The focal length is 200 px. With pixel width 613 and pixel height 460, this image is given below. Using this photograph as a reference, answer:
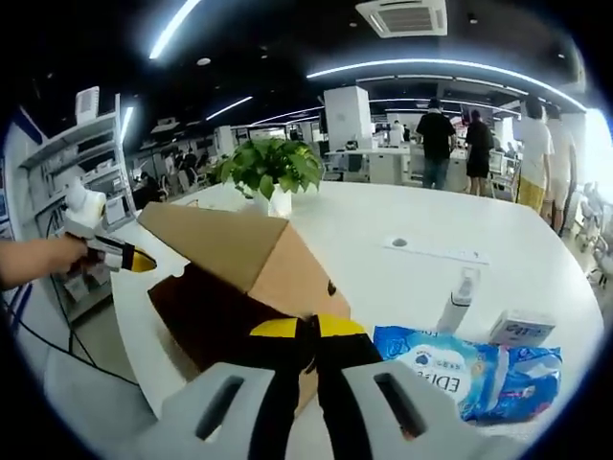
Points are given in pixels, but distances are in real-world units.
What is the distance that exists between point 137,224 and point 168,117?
15.893 ft

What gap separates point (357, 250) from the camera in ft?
1.56

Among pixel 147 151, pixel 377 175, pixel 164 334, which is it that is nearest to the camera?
pixel 164 334

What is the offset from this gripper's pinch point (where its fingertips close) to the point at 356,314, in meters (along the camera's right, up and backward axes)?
(0.068, -0.089, -0.171)

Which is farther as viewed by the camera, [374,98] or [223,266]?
[374,98]

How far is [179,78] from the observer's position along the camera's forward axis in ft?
7.95

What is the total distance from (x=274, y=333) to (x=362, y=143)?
13.550 ft

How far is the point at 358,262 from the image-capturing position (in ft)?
1.42

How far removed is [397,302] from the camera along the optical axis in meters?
0.30

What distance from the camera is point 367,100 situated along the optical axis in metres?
4.84

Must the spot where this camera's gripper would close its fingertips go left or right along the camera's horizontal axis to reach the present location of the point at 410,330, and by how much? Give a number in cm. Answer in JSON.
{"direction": "right", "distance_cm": 12.2}

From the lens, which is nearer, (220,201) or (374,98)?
(220,201)

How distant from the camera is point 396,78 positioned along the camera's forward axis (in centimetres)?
367.5

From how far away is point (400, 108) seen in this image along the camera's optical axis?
4904 mm

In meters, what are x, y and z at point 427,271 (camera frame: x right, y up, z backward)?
(0.249, -0.095, -0.358)

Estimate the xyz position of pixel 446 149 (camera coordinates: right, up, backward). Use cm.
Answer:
(178.3, 97.6, -200.3)

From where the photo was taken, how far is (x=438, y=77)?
9.942 ft

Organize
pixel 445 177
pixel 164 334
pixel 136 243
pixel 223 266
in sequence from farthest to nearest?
pixel 445 177 > pixel 136 243 > pixel 164 334 > pixel 223 266

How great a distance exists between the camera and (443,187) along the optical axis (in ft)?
7.47

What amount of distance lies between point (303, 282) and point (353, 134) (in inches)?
217.12

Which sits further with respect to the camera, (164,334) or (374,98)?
(374,98)

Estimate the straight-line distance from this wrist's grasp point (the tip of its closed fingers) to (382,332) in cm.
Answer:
15.1

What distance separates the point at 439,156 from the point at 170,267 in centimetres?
286.0

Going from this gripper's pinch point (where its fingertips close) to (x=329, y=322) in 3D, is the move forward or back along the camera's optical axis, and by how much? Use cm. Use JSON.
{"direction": "back", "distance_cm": 2.9}

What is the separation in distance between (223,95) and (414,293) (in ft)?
17.51

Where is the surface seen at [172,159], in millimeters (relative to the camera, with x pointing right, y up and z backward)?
(-4019, 1985, -4811)

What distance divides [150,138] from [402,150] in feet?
20.93
